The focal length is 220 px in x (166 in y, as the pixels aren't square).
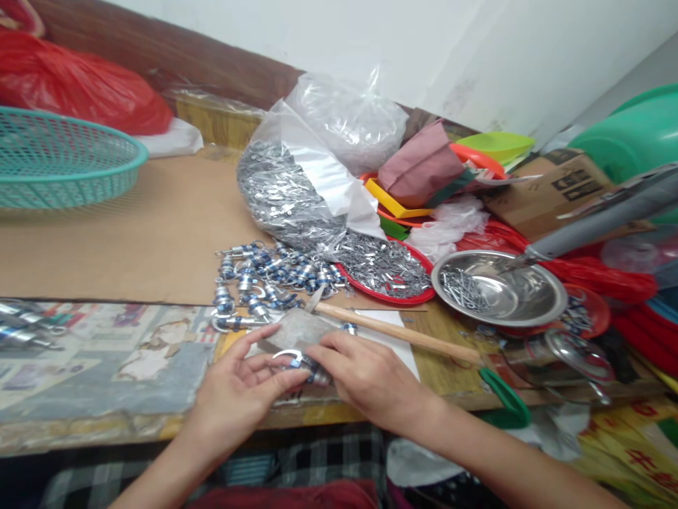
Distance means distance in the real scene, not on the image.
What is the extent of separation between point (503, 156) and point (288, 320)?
2.310 feet

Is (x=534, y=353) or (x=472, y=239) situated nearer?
(x=534, y=353)

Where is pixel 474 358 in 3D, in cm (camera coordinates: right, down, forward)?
(18.6, 19.0, 30.8)

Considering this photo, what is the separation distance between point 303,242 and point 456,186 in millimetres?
320

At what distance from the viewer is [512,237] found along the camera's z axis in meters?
0.510

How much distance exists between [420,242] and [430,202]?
0.382 feet

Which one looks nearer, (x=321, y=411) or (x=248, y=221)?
(x=321, y=411)

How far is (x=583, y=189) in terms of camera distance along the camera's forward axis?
0.421 metres

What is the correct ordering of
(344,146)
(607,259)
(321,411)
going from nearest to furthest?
(321,411), (344,146), (607,259)

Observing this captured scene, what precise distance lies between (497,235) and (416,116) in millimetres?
487

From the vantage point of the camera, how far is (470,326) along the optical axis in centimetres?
42.3

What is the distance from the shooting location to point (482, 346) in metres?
0.395

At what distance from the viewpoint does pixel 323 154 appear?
44.6 centimetres

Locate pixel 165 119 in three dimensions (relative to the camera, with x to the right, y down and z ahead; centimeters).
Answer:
(-41.3, -42.7, 53.4)

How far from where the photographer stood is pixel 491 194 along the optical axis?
19.79 inches

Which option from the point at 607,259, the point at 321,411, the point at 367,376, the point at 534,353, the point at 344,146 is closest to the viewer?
the point at 367,376

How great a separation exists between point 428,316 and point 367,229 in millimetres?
254

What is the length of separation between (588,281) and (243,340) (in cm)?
65.1

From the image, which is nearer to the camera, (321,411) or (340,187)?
(321,411)

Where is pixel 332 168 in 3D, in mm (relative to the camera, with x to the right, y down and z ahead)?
(-14, -228, 451)

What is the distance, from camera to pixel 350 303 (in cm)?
37.3

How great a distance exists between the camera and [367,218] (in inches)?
18.39

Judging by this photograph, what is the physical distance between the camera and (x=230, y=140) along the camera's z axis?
2.275ft
